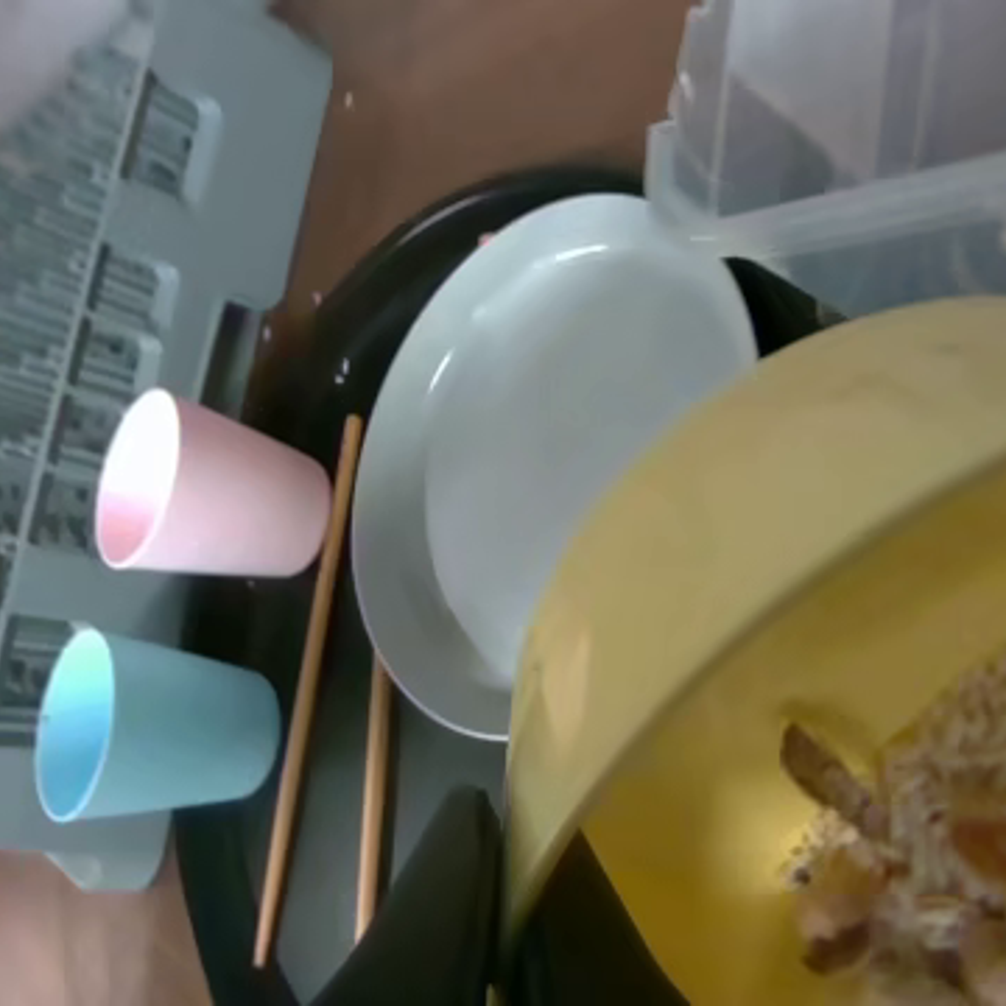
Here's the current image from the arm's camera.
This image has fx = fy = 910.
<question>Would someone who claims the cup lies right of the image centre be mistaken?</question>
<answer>yes</answer>
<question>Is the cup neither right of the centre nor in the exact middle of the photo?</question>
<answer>yes</answer>
